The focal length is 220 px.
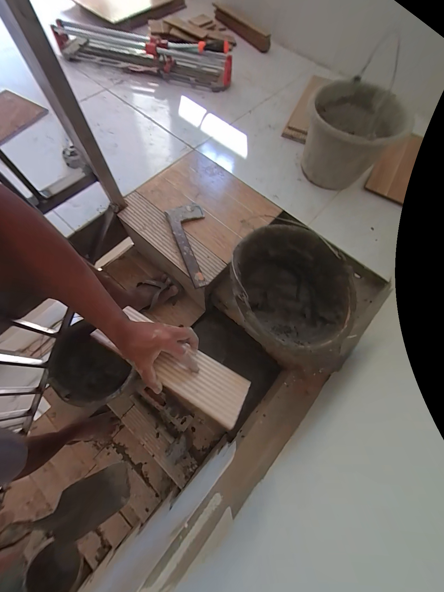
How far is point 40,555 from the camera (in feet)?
4.542

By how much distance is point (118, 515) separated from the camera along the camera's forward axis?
105.0cm

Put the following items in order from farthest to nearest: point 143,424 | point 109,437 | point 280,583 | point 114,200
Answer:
point 109,437
point 143,424
point 114,200
point 280,583

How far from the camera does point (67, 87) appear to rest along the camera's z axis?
0.406 m

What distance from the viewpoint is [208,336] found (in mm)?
790

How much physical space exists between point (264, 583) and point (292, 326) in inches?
18.72

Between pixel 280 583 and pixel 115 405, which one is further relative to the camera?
pixel 115 405

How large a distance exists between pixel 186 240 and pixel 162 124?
56.5 centimetres

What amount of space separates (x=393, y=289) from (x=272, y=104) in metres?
0.920

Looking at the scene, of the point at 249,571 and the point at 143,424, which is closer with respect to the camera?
the point at 249,571

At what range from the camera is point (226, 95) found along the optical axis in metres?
0.957

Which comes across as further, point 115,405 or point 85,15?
point 85,15

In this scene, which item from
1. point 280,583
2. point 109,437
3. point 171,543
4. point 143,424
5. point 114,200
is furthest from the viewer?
point 109,437

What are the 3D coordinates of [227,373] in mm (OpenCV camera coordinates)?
(12, 163, 460)

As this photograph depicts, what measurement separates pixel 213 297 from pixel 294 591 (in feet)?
2.025

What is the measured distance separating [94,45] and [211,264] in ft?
4.145

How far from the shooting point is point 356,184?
79.3cm

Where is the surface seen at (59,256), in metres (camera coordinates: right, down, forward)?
(-0.217, -0.052, 0.292)

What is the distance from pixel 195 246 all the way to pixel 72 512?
622 mm

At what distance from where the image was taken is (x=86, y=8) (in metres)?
1.098

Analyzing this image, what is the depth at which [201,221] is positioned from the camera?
68.6cm

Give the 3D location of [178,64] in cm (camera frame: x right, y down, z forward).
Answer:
(-19.4, -103.3, 97.7)

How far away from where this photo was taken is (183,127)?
0.862 meters
